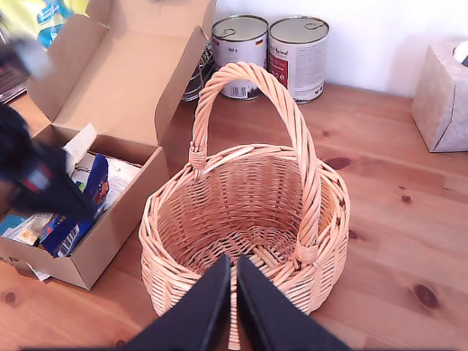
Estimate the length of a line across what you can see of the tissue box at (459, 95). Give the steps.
Actual size: about 16.8 cm
Opposite edges: (459, 38), (459, 151)
Apparent size = 151 - 38 = 113 px
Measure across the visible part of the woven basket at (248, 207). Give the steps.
Actual size: about 19.6 cm
Opposite edges: (176, 174), (346, 259)
Apparent size = sqrt((346 - 176)^2 + (259 - 174)^2) = 190 px
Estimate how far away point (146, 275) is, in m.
0.403
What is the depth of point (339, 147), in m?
0.643
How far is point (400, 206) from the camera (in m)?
0.544
